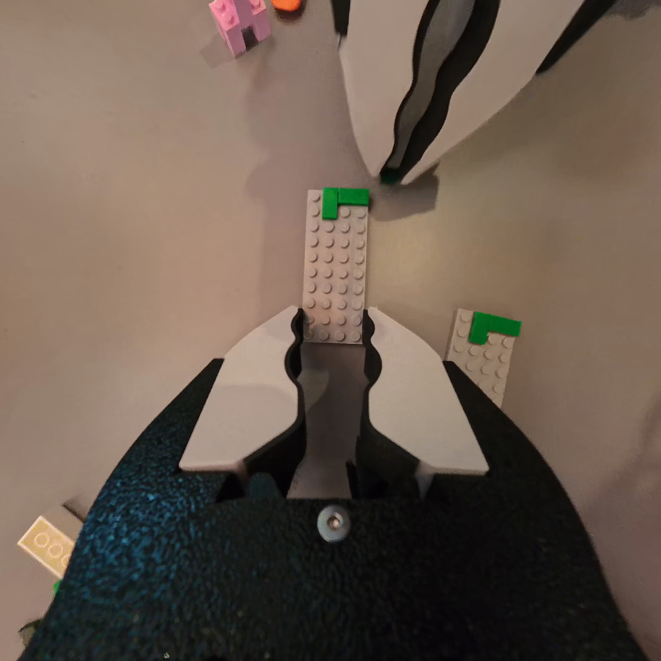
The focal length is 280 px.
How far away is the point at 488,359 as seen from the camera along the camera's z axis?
0.144 m

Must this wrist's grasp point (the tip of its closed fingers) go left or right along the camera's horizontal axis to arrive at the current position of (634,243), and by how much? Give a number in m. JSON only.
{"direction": "right", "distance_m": 0.165}

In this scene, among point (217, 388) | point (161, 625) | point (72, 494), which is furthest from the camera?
point (72, 494)

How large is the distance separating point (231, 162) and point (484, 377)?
0.579 feet

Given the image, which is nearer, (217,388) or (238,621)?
(238,621)

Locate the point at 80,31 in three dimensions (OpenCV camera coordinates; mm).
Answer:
(-136, -162, 150)

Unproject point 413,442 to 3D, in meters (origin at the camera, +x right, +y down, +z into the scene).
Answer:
(0.020, 0.027, 0.068)

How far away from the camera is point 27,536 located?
0.129 metres

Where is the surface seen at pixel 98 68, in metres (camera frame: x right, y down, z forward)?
(-0.125, -0.142, 0.150)

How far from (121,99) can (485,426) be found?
0.227 m

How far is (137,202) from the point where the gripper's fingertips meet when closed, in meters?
0.119

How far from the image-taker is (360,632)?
3.8 cm

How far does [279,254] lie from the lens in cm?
14.8

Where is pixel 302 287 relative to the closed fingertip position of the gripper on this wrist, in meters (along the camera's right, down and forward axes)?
(-0.015, -0.014, 0.004)

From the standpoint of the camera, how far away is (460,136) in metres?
0.107

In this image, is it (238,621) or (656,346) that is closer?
(238,621)

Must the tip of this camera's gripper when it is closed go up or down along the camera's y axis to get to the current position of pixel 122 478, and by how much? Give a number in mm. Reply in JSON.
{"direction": "down", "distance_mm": 41}

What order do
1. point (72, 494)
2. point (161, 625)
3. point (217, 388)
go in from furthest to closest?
point (72, 494), point (217, 388), point (161, 625)

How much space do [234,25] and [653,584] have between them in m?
0.355

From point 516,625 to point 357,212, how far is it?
0.148 m

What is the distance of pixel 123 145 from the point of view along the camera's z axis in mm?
149

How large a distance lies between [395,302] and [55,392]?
0.601ft

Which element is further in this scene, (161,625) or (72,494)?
(72,494)

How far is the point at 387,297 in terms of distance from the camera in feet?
0.487

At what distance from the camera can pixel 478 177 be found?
0.151m

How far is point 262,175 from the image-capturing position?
0.491 ft

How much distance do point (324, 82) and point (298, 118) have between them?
0.082ft
